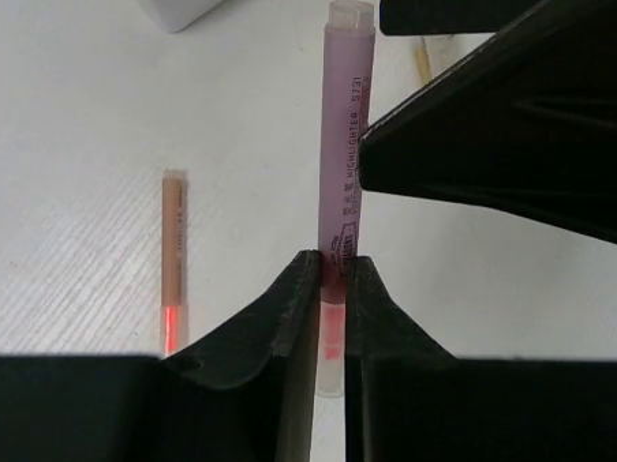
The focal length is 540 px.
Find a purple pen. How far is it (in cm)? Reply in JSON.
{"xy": [350, 32], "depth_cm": 11.7}
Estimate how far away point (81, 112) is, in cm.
32.0
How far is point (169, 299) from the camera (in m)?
0.312
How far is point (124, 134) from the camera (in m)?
0.321
